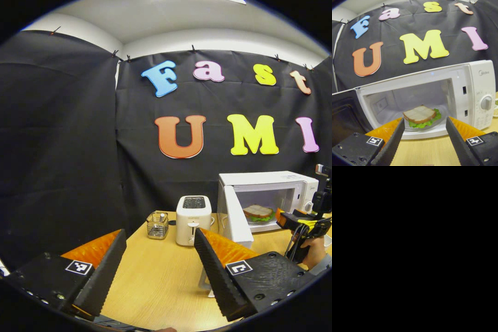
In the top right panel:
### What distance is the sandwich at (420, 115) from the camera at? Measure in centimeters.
29.0 cm.

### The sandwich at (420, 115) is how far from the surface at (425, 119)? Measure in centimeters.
3.5 cm.

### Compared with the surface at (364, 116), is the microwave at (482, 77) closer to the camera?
Yes.

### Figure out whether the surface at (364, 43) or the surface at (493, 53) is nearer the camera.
The surface at (493, 53).

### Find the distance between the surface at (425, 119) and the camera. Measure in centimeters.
25.9 cm.

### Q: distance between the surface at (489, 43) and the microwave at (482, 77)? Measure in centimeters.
70.4 cm.

